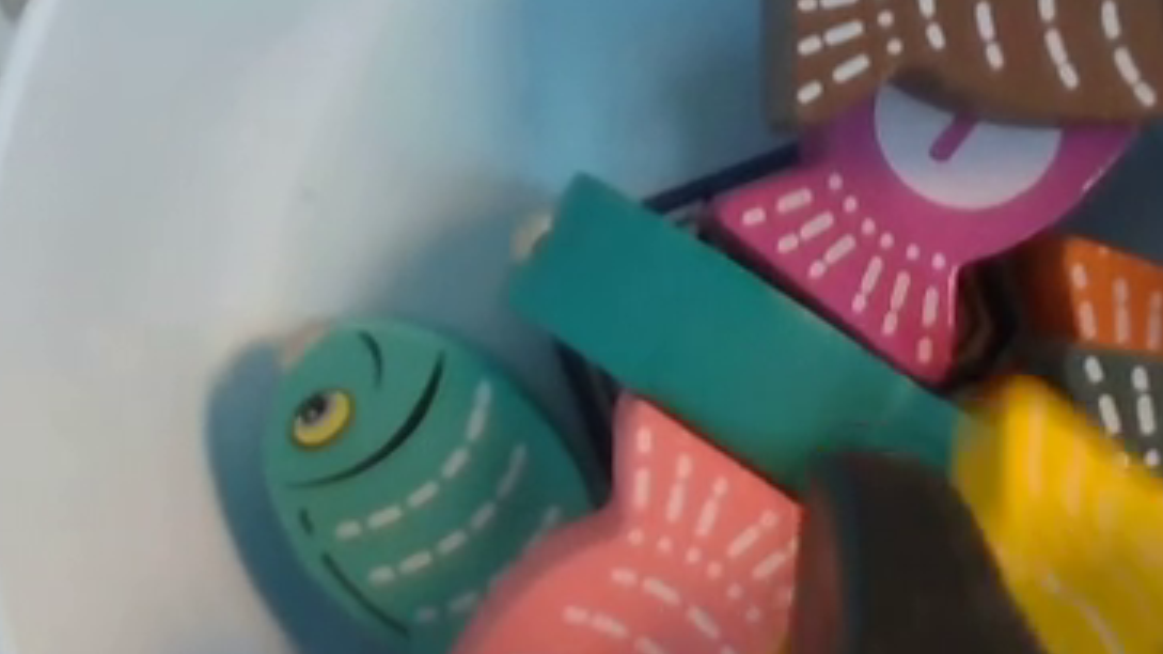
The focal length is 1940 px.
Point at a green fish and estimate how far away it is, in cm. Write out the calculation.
Location: (418, 472)
Endpoints: (309, 566), (506, 373)
Span in pixels = √((506 - 309)² + (566 - 373)²) = 276 px
Actual span ≈ 2.2 cm
Depth = focal length × actual span / span in pixels = 1940 × 2.2 / 276 = 15.5 cm
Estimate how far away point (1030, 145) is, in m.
0.156
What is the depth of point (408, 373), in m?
0.156
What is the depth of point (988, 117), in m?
0.153
